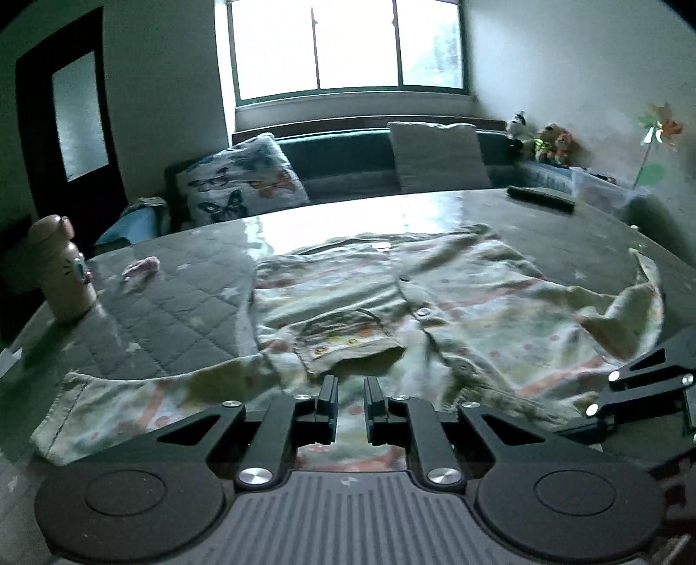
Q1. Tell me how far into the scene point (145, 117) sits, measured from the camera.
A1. Maybe 145.8cm.

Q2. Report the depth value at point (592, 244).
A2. Estimated at 42.9cm.

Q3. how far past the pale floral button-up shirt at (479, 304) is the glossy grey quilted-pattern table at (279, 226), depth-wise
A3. The glossy grey quilted-pattern table at (279, 226) is farther by 22.8cm.

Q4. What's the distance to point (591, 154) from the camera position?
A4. It's roughly 142.2cm from the lens.

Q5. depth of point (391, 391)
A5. About 22.8cm.

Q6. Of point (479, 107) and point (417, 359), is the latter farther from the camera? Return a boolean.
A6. false

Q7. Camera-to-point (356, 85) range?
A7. The camera is 230.6cm from point (356, 85).

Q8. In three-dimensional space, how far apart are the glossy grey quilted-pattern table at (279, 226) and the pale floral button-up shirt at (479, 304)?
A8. I get 36.9cm.

